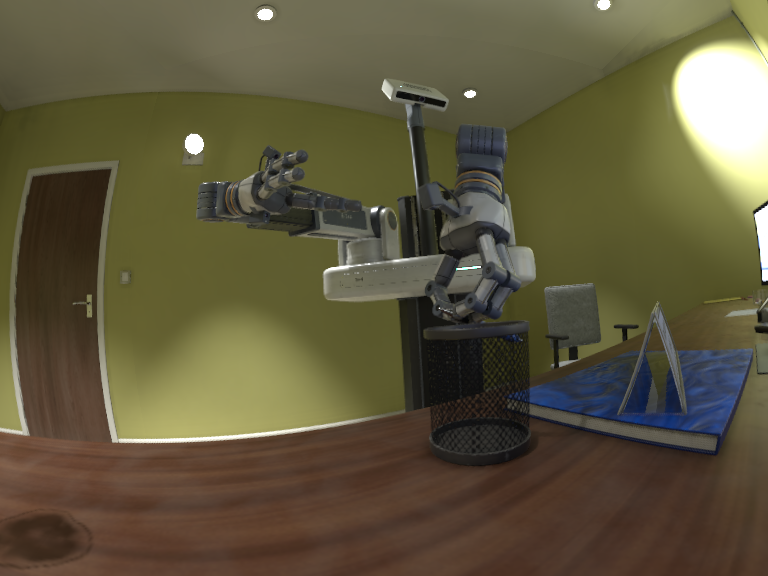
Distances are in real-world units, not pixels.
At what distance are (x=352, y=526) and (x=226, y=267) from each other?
2.154 metres

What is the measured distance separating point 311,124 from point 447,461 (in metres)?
2.704

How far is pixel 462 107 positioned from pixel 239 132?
1953mm

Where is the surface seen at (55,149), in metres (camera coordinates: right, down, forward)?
(-2.521, -1.063, 1.381)

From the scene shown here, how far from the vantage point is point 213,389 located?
1.865 metres

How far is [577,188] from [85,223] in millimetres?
3851

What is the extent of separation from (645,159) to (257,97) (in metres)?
3.100

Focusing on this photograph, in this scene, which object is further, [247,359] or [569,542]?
[247,359]

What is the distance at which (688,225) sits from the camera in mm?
1499

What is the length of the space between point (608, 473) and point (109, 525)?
0.290 metres

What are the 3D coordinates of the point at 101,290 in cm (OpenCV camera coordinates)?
(-186.6, 1.7, 156.1)

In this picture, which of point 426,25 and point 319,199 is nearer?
point 319,199

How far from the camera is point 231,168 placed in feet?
6.777

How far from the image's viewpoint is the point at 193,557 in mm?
93

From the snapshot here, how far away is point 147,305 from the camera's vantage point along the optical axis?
1.723m

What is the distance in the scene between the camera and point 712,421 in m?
0.123

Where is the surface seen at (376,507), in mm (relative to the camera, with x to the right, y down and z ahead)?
(-4, 124, 154)

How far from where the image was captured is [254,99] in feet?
7.140

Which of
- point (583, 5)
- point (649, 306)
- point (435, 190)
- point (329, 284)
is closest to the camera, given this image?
point (435, 190)

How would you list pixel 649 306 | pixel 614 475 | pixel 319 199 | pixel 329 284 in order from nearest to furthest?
pixel 614 475, pixel 319 199, pixel 329 284, pixel 649 306

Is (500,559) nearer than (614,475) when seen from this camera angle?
Yes

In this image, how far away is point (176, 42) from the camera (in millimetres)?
1391

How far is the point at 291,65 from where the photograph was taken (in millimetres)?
1916
